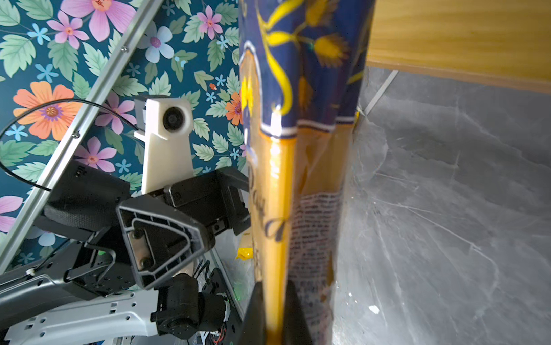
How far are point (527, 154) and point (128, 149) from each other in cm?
75.3

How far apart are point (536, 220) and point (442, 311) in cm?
13.0

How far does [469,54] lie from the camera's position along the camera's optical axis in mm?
185

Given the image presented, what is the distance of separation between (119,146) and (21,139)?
0.18 meters

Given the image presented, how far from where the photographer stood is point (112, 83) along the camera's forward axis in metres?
0.50

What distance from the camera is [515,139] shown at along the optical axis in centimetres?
27.4

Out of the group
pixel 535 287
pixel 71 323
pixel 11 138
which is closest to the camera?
pixel 535 287

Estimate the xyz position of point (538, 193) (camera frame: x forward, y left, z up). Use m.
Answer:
(0.244, -0.277, -0.020)

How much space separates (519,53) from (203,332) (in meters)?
0.64

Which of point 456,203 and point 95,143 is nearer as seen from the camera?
point 456,203

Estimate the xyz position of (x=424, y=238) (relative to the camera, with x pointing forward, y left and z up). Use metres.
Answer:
(0.302, -0.192, -0.079)

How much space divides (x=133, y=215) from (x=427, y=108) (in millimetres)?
415

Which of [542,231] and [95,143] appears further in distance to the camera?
[95,143]

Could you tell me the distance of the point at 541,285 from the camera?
222 mm

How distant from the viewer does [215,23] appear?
594 mm

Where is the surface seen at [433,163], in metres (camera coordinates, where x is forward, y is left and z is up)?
(0.326, -0.224, 0.013)

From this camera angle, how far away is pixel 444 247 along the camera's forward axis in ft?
0.93

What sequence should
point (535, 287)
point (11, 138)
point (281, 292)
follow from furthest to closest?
point (11, 138)
point (535, 287)
point (281, 292)

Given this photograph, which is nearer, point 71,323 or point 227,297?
point 71,323

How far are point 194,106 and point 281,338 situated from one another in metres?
0.66

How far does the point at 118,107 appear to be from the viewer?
550 millimetres

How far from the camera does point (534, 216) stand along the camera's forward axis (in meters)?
0.24

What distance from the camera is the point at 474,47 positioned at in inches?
7.27
